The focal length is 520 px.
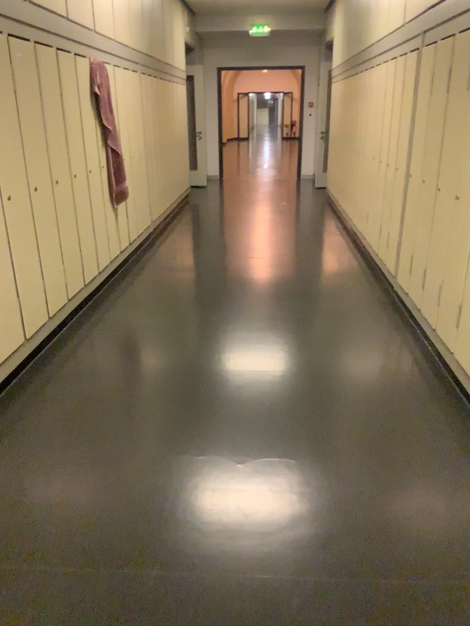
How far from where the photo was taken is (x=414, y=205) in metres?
3.40

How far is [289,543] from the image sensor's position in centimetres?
177

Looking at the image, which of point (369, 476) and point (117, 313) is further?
point (117, 313)

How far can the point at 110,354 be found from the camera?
3.15 meters

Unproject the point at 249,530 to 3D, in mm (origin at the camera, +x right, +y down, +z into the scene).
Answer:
(55, 791, 1819)

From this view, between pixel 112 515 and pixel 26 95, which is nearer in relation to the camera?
pixel 112 515

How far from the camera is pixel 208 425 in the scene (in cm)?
243

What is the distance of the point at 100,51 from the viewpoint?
3.95 m

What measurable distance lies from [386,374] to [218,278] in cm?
203

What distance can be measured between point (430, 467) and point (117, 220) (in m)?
3.42

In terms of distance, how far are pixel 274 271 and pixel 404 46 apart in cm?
203

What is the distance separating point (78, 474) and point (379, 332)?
210 centimetres

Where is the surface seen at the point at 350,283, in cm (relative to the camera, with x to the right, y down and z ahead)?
(98, -19, 438)

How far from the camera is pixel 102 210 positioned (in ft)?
13.8

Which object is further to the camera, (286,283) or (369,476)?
(286,283)

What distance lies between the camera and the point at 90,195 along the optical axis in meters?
3.89

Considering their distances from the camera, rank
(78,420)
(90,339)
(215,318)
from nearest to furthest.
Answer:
1. (78,420)
2. (90,339)
3. (215,318)

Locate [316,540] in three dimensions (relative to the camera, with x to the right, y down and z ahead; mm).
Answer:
(282, 808, 1780)

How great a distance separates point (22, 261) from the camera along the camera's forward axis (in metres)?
2.83

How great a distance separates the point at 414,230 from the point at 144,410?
2.10m

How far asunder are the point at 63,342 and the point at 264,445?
164 cm

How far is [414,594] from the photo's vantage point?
157 cm

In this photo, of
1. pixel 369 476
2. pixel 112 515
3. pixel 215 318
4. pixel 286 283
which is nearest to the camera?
pixel 112 515
